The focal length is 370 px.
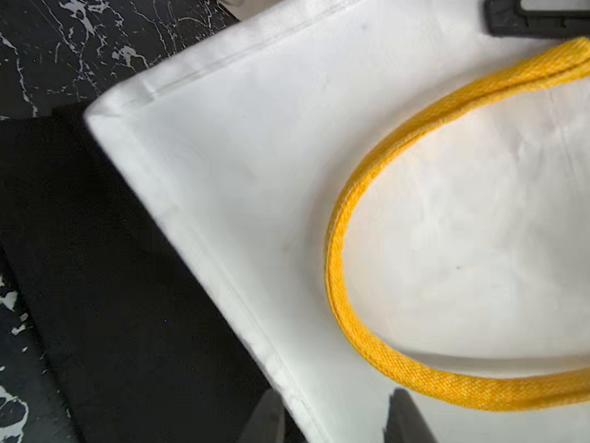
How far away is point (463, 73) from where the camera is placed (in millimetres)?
157

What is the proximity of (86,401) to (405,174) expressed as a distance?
0.24 m

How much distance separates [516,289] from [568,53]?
11.0 centimetres

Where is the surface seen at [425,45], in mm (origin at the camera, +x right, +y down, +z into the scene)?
(60, -75, 158)

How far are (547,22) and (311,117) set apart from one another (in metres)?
0.11

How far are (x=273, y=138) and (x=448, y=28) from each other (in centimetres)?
9.4

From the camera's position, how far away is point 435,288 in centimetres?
19.9

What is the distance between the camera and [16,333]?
0.842ft

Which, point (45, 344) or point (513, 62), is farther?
point (45, 344)

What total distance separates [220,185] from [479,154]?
5.21 inches

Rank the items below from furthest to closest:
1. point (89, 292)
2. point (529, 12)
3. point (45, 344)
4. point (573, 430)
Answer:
point (89, 292)
point (45, 344)
point (573, 430)
point (529, 12)

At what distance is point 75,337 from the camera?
27.0cm

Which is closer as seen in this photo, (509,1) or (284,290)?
(509,1)

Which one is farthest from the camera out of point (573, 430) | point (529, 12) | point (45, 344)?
point (45, 344)

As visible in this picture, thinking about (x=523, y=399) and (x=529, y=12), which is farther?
(x=523, y=399)

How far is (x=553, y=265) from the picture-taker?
0.574 ft

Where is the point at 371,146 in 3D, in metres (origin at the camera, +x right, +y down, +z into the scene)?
(0.039, -0.035, 0.180)

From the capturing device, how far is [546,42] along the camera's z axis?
0.14 metres

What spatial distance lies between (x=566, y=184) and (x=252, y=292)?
17.3 cm

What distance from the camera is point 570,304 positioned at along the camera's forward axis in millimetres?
178

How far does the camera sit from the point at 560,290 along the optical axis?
0.18 metres

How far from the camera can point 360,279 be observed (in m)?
0.21

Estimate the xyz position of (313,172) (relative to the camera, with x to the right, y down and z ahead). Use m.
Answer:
(0.010, -0.024, 0.191)
